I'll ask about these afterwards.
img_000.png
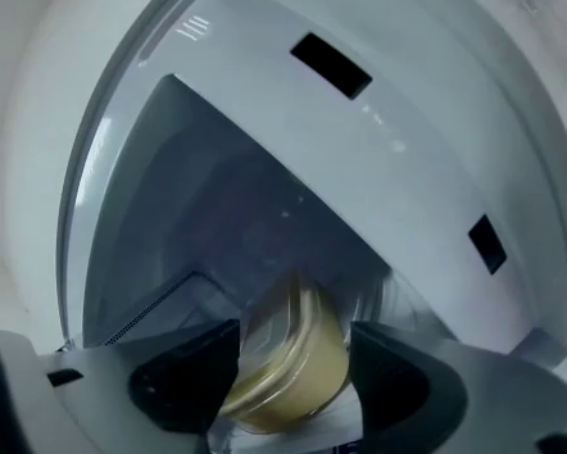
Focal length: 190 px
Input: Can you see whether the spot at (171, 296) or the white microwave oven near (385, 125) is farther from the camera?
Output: the spot at (171, 296)
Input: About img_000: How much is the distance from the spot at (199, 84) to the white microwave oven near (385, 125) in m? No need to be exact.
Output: approximately 0.06 m
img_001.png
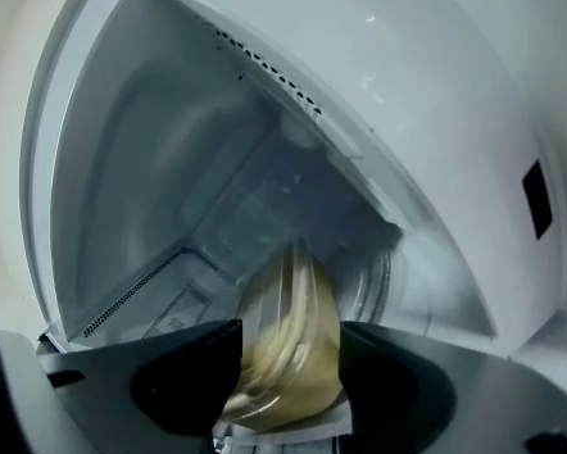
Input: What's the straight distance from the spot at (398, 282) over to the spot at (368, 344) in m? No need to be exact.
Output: approximately 0.07 m
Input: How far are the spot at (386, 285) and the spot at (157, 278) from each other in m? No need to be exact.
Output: approximately 0.31 m
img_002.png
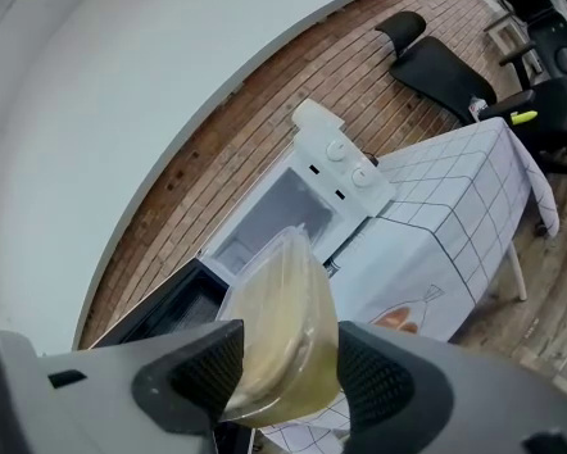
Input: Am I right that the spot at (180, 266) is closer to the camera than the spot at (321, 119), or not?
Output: no
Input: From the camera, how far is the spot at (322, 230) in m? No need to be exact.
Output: approximately 0.50 m
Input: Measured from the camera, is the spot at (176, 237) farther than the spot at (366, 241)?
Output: yes
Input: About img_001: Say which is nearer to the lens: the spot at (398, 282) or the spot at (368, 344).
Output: the spot at (368, 344)
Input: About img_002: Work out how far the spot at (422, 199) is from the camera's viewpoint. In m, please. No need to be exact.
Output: approximately 0.32 m
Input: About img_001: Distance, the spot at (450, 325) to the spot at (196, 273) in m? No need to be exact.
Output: approximately 0.37 m
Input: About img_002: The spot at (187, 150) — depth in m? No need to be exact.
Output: approximately 0.84 m
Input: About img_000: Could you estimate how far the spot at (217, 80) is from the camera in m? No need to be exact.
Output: approximately 0.05 m
